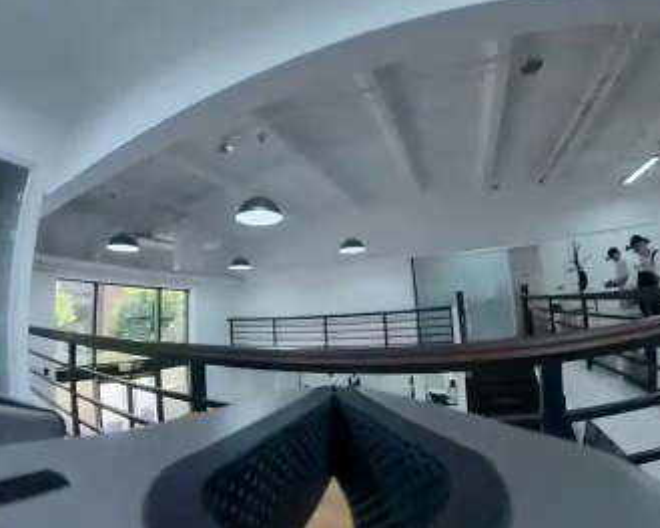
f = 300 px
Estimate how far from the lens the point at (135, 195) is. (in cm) 522.9 cm
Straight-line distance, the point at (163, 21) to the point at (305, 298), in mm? 6972 mm
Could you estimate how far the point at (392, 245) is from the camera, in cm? 737.1 cm
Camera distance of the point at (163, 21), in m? 1.794 m
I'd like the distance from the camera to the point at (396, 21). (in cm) 94.8 cm
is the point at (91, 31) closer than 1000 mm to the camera nope
